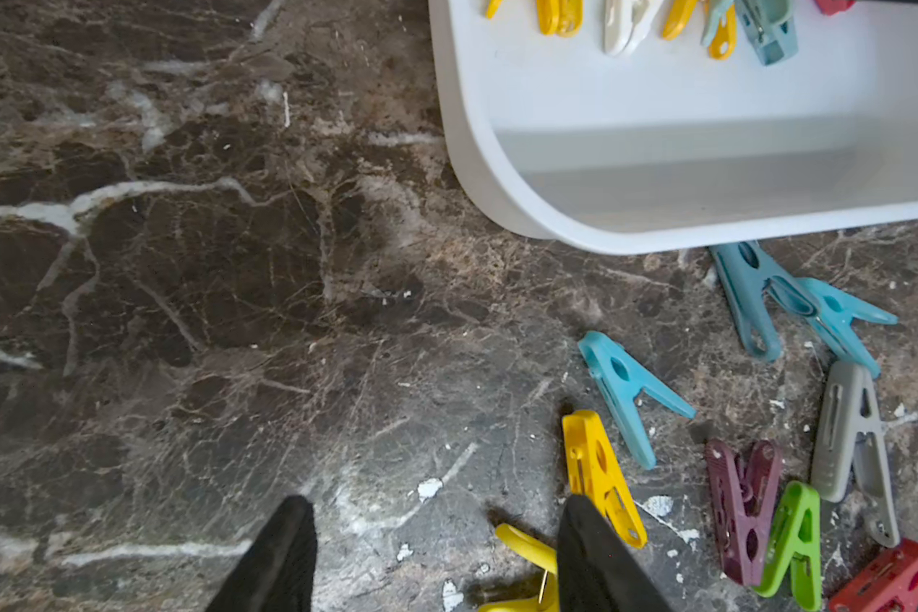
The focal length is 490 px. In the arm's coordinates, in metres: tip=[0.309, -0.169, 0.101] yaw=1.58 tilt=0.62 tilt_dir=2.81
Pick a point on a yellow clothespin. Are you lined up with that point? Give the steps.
Yellow clothespin: pixel (592, 465)
Going straight down, the gripper lands at: (377, 420)
Error right in the image ≈ 0.080 m
Error up in the image ≈ -0.016 m
Image right, in the arm's axes = (cos(yaw), sin(yaw)) = (cos(1.58), sin(1.58)) = (-0.009, 1.000)
Image up, in the arm's axes = (-sin(yaw), cos(yaw)) = (-1.000, -0.009)
Move = error right · image right + error up · image up = 0.080 · (-0.009, 1.000) + (-0.016) · (-1.000, -0.009) = (0.015, 0.080) m
Goal = tip + move = (0.309, -0.169) + (0.015, 0.080) = (0.324, -0.089) m
Distance to move = √(0.015² + 0.080²) = 0.081 m
Lined up (within 0.02 m)? 0.081 ≥ 0.02, so no
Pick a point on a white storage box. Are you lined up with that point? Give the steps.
White storage box: pixel (654, 149)
Going straight down, the gripper lands at: (377, 420)
Error right in the image ≈ 0.120 m
Error up in the image ≈ 0.105 m
Image right, in the arm's axes = (cos(yaw), sin(yaw)) = (cos(1.58), sin(1.58)) = (-0.009, 1.000)
Image up, in the arm's axes = (-sin(yaw), cos(yaw)) = (-1.000, -0.009)
Move = error right · image right + error up · image up = 0.120 · (-0.009, 1.000) + 0.105 · (-1.000, -0.009) = (-0.106, 0.119) m
Goal = tip + move = (0.309, -0.169) + (-0.106, 0.119) = (0.203, -0.050) m
Distance to move = √((-0.106)² + 0.119²) = 0.159 m
Lined up (within 0.02 m)? 0.159 ≥ 0.02, so no
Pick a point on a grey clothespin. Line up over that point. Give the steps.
Grey clothespin: pixel (852, 423)
Going straight down, the gripper lands at: (377, 420)
Error right in the image ≈ 0.210 m
Error up in the image ≈ -0.008 m
Image right, in the arm's axes = (cos(yaw), sin(yaw)) = (cos(1.58), sin(1.58)) = (-0.009, 1.000)
Image up, in the arm's axes = (-sin(yaw), cos(yaw)) = (-1.000, -0.009)
Move = error right · image right + error up · image up = 0.210 · (-0.009, 1.000) + (-0.008) · (-1.000, -0.009) = (0.006, 0.210) m
Goal = tip + move = (0.309, -0.169) + (0.006, 0.210) = (0.315, 0.041) m
Distance to move = √(0.006² + 0.210²) = 0.210 m
Lined up before moving (within 0.02 m)? 0.210 ≥ 0.02, so no
